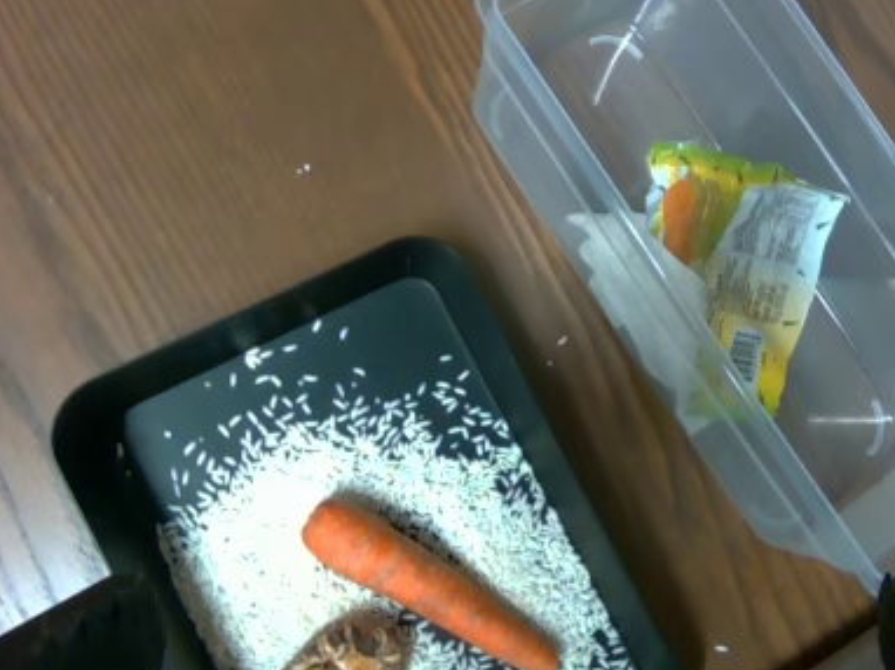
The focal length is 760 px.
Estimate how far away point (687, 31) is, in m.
0.403
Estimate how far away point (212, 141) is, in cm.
37.6
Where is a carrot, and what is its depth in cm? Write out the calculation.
Location: (354, 539)
Edges: (311, 519), (556, 652)
Size in the image = √((556 - 311)² + (652 - 519)²) = 279 px
True size ≈ 13.1 cm
Depth = focal length × true size / size in the image = 760 × 13.1 / 279 = 35.7 cm
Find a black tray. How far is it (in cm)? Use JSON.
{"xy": [120, 500], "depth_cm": 33.5}
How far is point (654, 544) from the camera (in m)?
0.392
